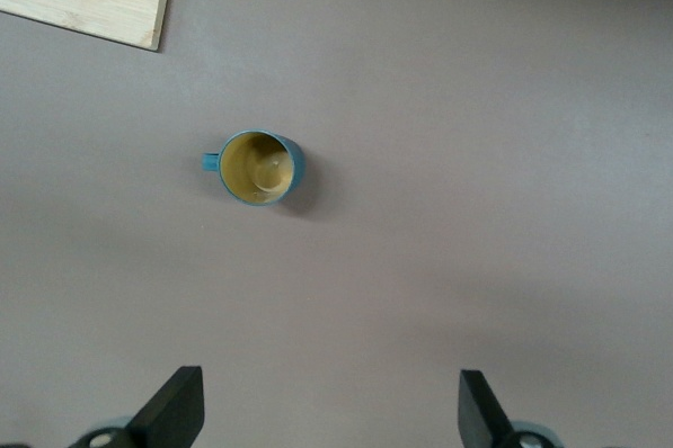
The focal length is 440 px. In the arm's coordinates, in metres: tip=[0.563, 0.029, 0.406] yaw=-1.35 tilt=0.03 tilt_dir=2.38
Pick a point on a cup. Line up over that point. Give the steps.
Cup: pixel (259, 164)
Spot straight below the gripper: (360, 225)
Gap right in the picture ~ -0.126 m
Gap up in the picture ~ 0.077 m
Picture right, in the arm's axes = (cos(yaw), sin(yaw)) = (cos(-1.35), sin(-1.35)) = (0.219, -0.976)
Picture up, in the arm's axes = (-sin(yaw), cos(yaw)) = (0.976, 0.219)
Move = gap right * picture right + gap up * picture up = -0.126 * (0.219, -0.976) + 0.077 * (0.976, 0.219) = (0.048, 0.140) m
Goal = tip + move = (0.563, 0.029) + (0.048, 0.140) = (0.611, 0.169) m
Length of the move = sqrt(0.048**2 + 0.140**2) = 0.148 m
Lined up before the move (within 0.02 m)? 0.148 >= 0.02, so no
